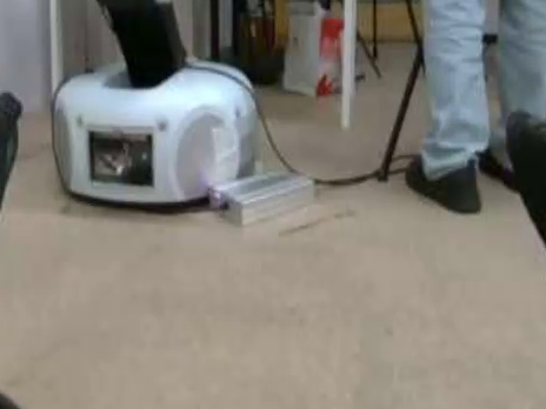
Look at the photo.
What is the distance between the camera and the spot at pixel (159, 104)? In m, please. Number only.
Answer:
1.36
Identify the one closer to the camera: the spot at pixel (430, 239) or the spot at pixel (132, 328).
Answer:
spot at pixel (132, 328)
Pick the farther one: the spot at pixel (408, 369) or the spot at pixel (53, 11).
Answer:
spot at pixel (53, 11)
